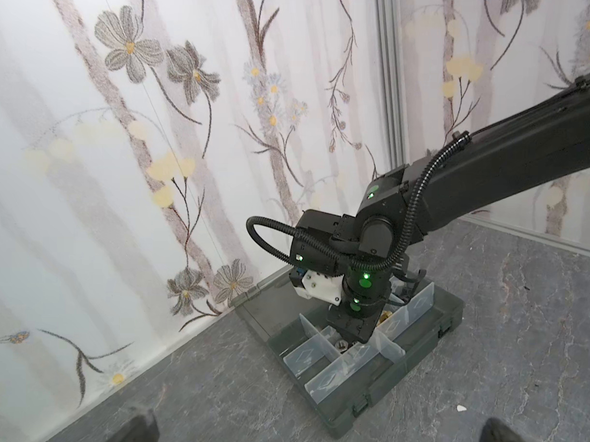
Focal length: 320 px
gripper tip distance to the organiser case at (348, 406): 399 mm
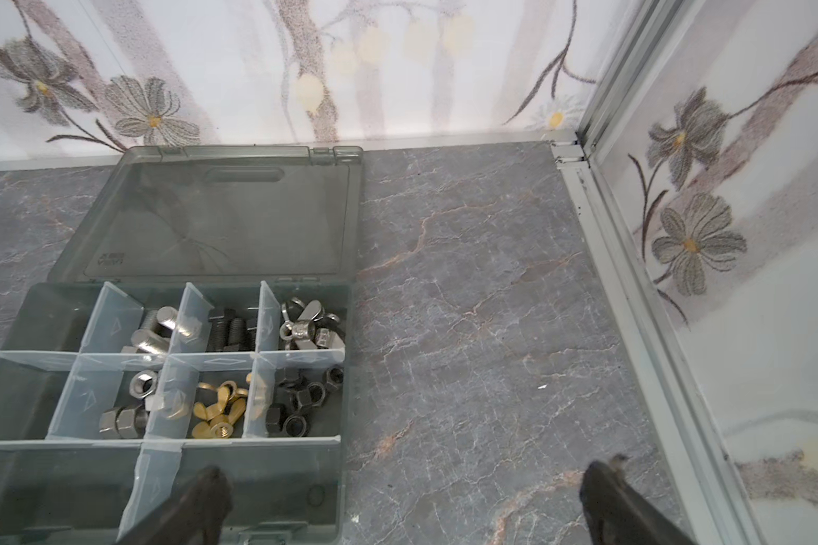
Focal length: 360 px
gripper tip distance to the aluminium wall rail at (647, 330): 405 mm
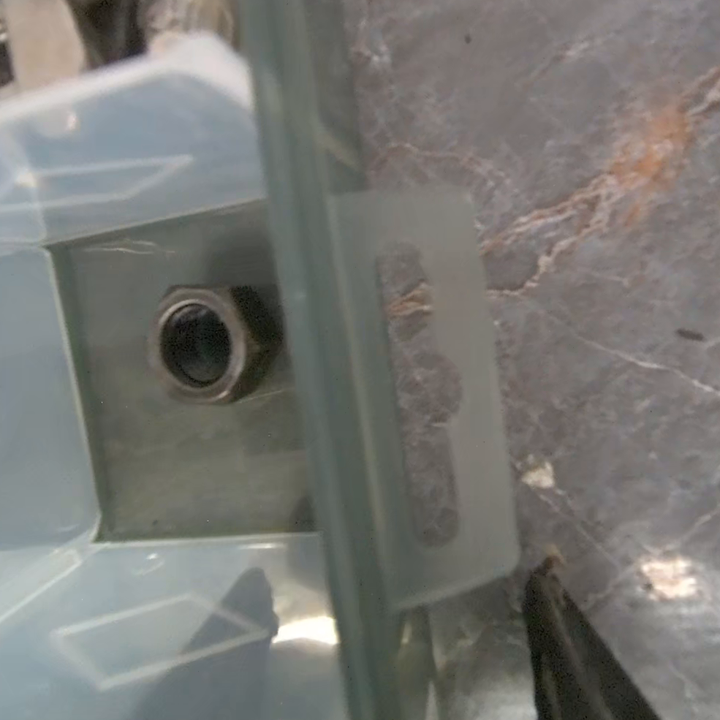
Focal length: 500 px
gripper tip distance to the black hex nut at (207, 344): 60 mm
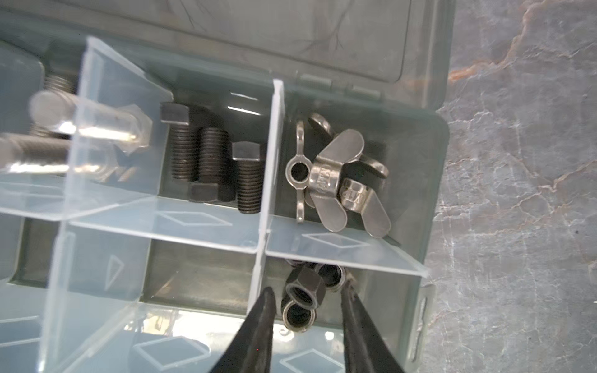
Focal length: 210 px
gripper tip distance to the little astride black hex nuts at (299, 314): 47 mm
